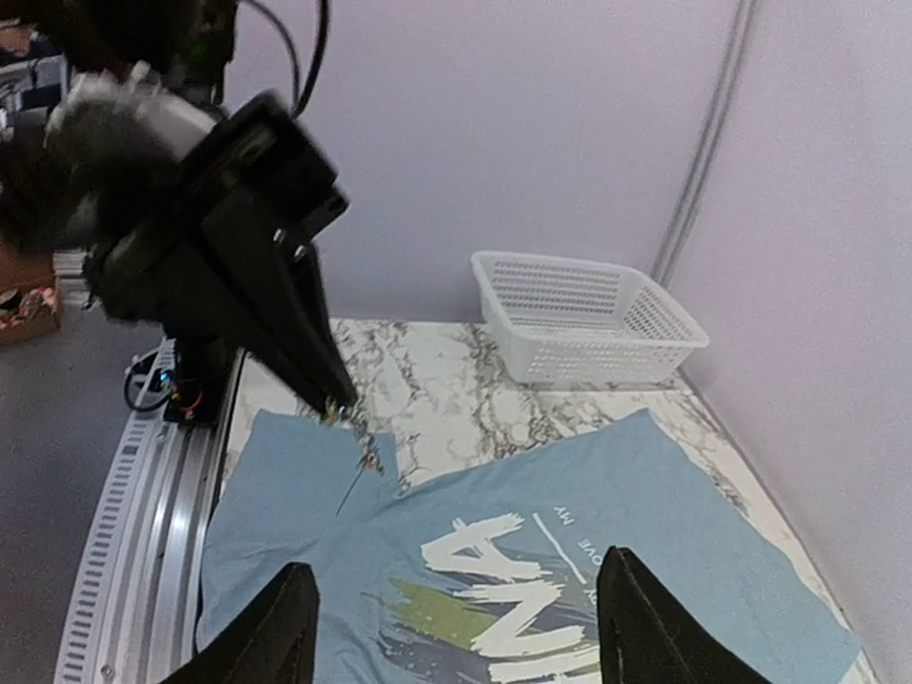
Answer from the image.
- Approach-axis distance from fingertips to the big white lettering @ <505, 640>, please. Roughly is fine.
- 0.16 meters.
- Am I supposed to move up or down in my camera frame to point at the big white lettering @ <505, 640>?
- Down.
- Ignoring left-right and up-down, how far ahead of the fingers along the tool axis is the light blue T-shirt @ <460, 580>? Roughly is fine.
- 0.22 meters.
- For the big white lettering @ <505, 640>, what's the left/right correction for the gripper? Roughly is fine.
- Right by 0.05 meters.
